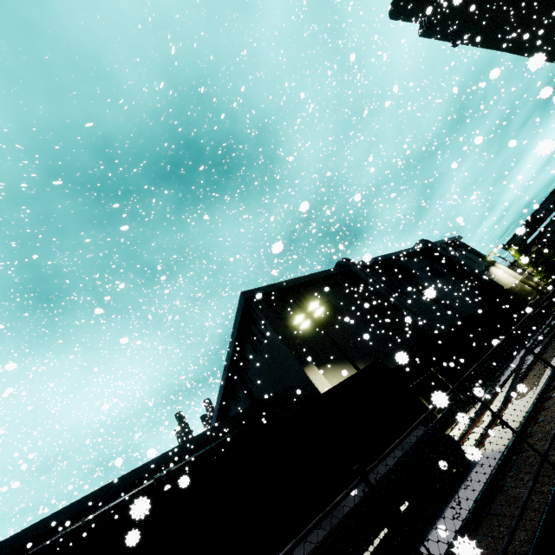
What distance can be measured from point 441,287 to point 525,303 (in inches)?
482

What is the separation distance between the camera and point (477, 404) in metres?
17.9

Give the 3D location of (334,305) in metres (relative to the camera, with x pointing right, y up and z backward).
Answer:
(5.25, -2.61, -25.66)

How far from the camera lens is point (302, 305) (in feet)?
80.3

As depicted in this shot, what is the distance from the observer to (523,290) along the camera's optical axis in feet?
125

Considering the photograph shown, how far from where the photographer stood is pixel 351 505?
677 cm

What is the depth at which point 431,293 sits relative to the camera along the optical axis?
4.19 m

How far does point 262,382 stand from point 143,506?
23539 millimetres

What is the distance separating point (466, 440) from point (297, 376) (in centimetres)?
1088

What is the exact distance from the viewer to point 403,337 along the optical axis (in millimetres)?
23719

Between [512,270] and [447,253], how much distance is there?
16.0 meters

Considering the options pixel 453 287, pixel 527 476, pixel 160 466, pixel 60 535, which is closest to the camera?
pixel 527 476

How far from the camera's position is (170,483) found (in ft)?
63.9

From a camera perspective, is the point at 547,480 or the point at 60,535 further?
the point at 60,535

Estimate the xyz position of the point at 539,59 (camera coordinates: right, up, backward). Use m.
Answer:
(2.87, 2.39, -3.04)

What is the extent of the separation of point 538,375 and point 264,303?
54.3 ft

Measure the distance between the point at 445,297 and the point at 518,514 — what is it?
3233 cm

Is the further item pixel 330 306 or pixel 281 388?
pixel 330 306

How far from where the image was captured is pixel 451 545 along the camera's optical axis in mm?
5035

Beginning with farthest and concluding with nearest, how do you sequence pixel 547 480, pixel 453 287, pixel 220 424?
pixel 453 287 → pixel 220 424 → pixel 547 480

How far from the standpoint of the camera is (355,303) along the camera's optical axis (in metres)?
26.5

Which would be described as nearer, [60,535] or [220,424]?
[60,535]

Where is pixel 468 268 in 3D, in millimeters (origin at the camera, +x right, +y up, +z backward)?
(24203, 1153, -35125)
